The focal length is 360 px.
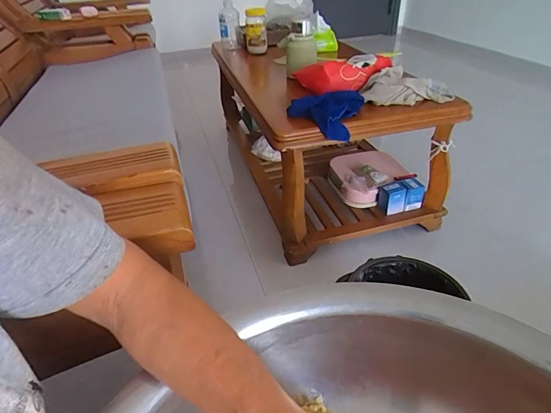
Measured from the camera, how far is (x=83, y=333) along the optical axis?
1.602 ft

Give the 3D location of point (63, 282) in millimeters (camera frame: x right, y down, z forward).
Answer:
(-133, 48, 226)

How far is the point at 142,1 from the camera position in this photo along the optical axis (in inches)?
90.37

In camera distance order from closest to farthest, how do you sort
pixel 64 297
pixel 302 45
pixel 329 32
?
1. pixel 64 297
2. pixel 302 45
3. pixel 329 32

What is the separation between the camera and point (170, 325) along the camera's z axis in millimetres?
263

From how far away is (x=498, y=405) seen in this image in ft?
0.996

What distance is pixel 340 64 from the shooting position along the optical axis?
0.992 meters

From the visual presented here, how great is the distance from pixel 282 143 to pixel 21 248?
28.57 inches

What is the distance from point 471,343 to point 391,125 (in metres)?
0.678

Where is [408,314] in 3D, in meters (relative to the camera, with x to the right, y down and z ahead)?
(0.122, 0.099, 0.331)

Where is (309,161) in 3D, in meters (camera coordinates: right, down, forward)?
(0.146, -0.189, 1.526)

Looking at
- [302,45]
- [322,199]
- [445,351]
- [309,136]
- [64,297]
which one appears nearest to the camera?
[64,297]

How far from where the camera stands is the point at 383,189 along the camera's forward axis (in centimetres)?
114.7

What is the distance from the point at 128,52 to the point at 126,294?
1875 millimetres

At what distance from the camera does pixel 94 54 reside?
71.15 inches

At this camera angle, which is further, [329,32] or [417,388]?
[329,32]

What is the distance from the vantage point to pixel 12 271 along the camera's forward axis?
0.669ft

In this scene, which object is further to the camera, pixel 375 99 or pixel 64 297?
pixel 375 99

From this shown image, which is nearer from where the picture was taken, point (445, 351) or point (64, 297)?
point (64, 297)

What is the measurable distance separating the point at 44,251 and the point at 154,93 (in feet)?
5.884

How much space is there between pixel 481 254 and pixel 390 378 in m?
1.705

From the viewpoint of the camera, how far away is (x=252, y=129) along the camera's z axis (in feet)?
5.749

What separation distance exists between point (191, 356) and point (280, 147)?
69.1cm
